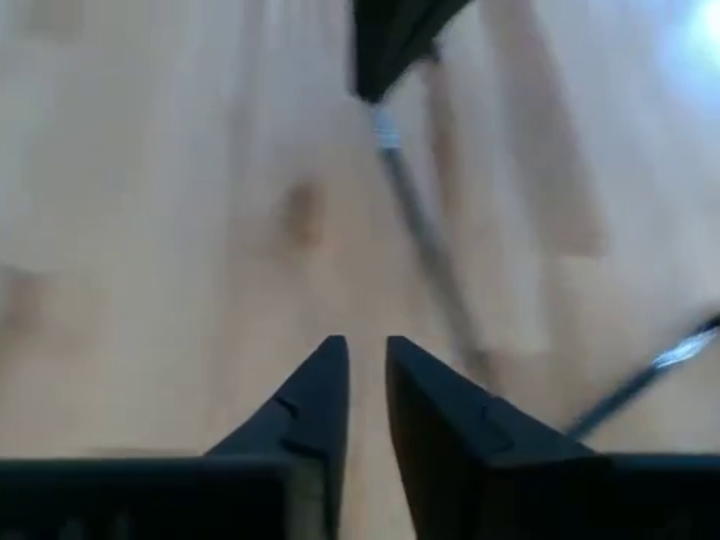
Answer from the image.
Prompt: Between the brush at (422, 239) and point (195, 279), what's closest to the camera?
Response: point (195, 279)

